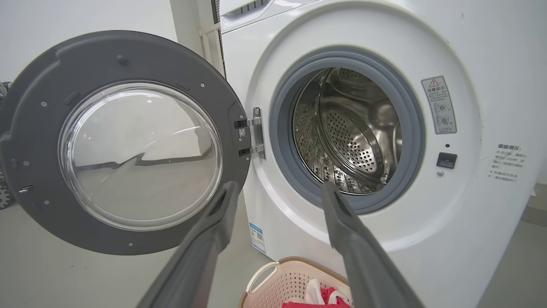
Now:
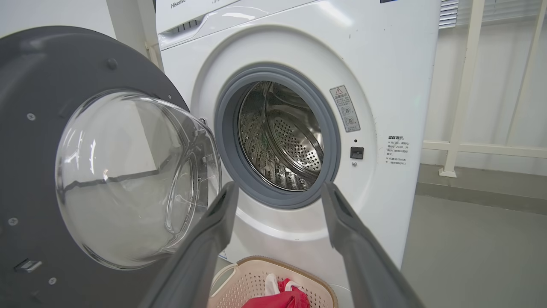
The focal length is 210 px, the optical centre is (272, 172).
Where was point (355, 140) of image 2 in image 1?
[447, 145]
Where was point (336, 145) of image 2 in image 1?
[419, 148]
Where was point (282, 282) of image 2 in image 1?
[326, 291]
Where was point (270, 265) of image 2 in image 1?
[313, 268]
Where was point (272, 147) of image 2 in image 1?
[322, 142]
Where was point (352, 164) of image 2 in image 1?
[438, 173]
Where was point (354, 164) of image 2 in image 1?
[439, 173]
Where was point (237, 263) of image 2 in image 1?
[279, 262]
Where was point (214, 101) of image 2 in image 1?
[273, 89]
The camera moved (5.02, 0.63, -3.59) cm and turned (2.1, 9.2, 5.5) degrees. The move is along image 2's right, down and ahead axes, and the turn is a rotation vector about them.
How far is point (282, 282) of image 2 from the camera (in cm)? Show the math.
Same point in image 1: (326, 291)
Lens distortion: small
With the camera's turn undone = (326, 291) rotated by (-2.1, -9.2, -5.5) degrees = (303, 293)
Parallax in x = 303 - 282 = 21 px
Pixels from centre = 303 - 272 = 31 px
Depth = (focal length × move right - pixels from centre × move ahead) / parallax = (210 × 5.02 - 31 × (-3.59)) / 21 = (1054.2 - (-111.29)) / 21 = 1165.49 / 21 = 55.5 cm
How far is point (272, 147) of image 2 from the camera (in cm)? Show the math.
Same point in image 1: (322, 142)
Lens distortion: small
With the camera's turn undone = (322, 142) rotated by (-2.1, -9.2, -5.5) degrees = (285, 148)
Parallax in x = 285 - 272 = 13 px
Pixels from centre = 285 - 272 = 13 px
Depth = (focal length × move right - pixels from centre × move ahead) / parallax = (210 × 5.02 - 13 × (-3.59)) / 13 = (1054.2 - (-46.67)) / 13 = 1100.87 / 13 = 84.7 cm
